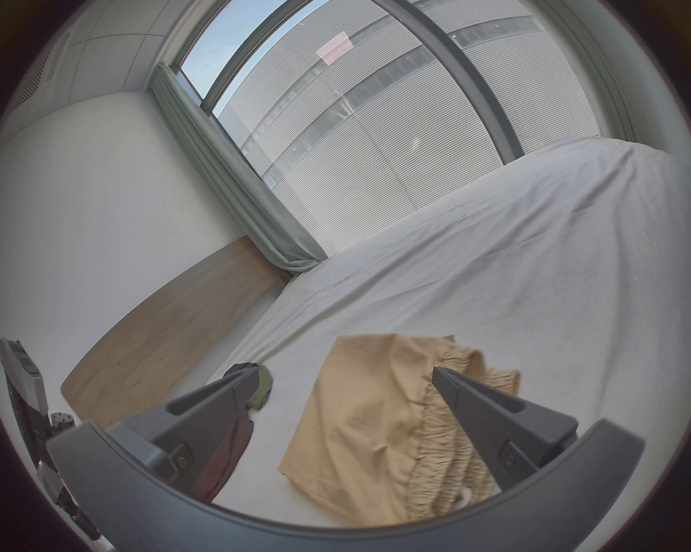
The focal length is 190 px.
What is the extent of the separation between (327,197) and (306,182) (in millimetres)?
180

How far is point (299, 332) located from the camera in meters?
0.544

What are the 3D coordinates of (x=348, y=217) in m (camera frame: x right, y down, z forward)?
(0.023, -0.380, 1.184)

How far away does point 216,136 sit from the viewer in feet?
3.026

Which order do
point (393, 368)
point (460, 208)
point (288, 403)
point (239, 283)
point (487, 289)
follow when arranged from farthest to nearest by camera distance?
point (239, 283), point (460, 208), point (288, 403), point (487, 289), point (393, 368)

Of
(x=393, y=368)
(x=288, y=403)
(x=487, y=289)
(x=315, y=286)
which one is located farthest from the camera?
(x=315, y=286)

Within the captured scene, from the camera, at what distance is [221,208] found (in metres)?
1.168

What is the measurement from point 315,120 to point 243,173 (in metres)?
0.559

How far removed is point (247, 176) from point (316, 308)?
1.012m

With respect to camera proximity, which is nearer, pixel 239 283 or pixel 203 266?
pixel 203 266

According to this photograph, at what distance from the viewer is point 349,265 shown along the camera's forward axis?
81.4 cm

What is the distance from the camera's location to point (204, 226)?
1023mm

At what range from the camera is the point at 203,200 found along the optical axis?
42.09 inches

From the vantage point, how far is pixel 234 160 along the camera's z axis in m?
0.991

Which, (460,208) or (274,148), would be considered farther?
(274,148)

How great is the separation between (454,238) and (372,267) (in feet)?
0.912

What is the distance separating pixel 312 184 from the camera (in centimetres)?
113.4

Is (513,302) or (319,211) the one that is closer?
(513,302)

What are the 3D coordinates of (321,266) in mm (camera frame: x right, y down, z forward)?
(-148, -60, 1159)

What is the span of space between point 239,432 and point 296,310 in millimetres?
497

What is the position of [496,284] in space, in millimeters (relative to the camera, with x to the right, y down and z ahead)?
(238, 13, 243)

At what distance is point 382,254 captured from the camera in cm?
67.8

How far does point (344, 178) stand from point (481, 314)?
1.075 m
